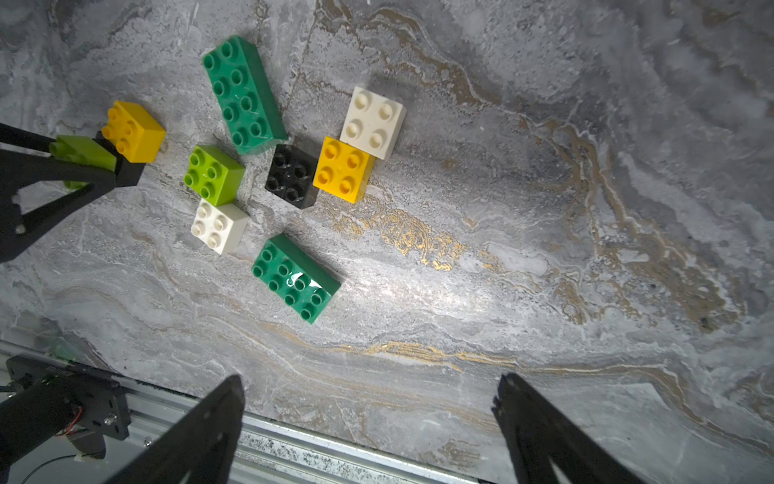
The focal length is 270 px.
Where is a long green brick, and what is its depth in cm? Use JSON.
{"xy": [232, 63], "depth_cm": 18.1}
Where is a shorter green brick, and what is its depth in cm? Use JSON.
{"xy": [288, 271], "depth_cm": 20.2}
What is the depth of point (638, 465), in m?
0.191
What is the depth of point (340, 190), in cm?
17.8
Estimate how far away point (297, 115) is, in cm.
19.8
